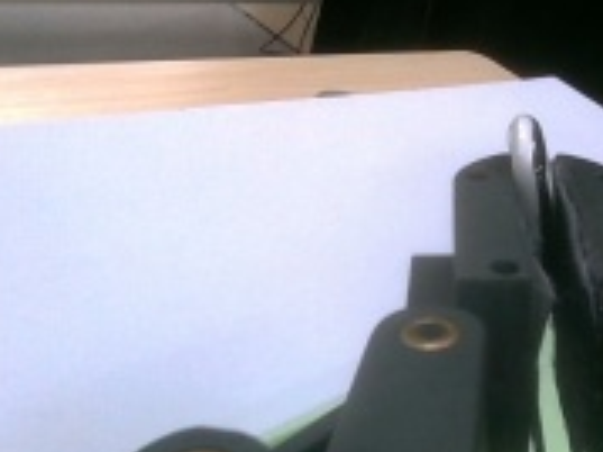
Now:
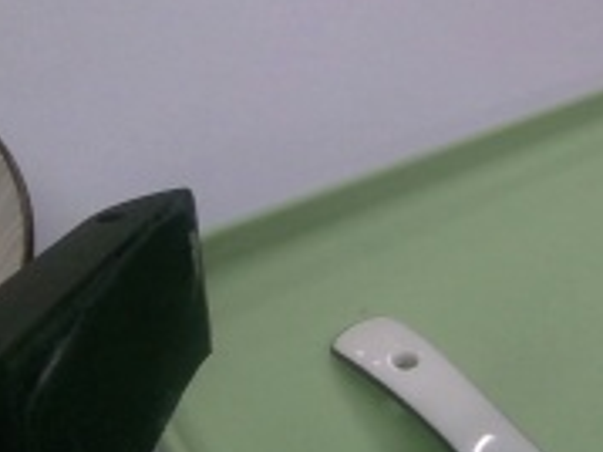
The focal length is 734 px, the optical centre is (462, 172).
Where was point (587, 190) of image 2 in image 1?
hidden
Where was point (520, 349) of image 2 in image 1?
out of view
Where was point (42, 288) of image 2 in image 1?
on the gripper
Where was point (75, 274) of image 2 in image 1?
on the gripper
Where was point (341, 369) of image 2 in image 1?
out of view
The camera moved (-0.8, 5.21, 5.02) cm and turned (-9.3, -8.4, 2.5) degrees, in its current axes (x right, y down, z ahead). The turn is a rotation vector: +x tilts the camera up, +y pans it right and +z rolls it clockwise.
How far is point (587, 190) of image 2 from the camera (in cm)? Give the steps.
In image 1: hidden, so can't triangulate
Estimated depth ≈ 23.8 cm
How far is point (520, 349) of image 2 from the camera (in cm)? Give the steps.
In image 1: out of view, so can't triangulate
Estimated depth ≈ 18.3 cm
